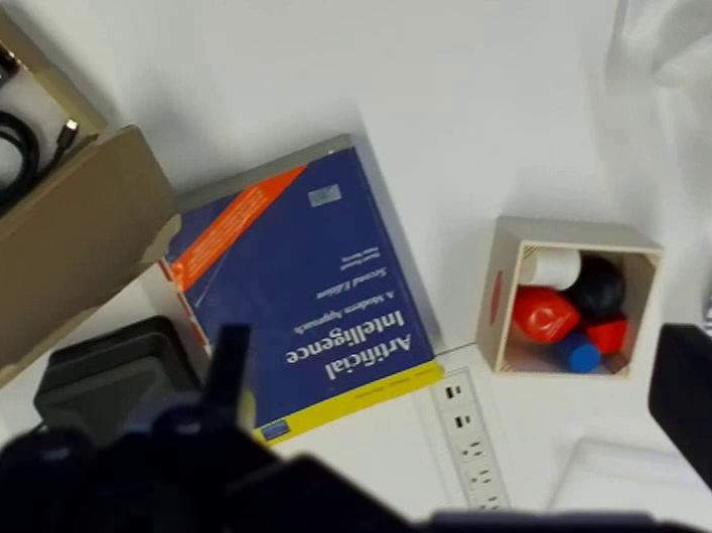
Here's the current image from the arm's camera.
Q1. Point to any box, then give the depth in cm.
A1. (45, 72), 55 cm

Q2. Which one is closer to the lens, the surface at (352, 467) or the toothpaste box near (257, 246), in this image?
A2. toothpaste box not found

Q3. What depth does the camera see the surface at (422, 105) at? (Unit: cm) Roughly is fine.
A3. 64

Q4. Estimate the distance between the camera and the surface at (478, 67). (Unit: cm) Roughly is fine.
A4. 63

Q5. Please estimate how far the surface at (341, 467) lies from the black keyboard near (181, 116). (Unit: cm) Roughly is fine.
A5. can't see any black keyboard

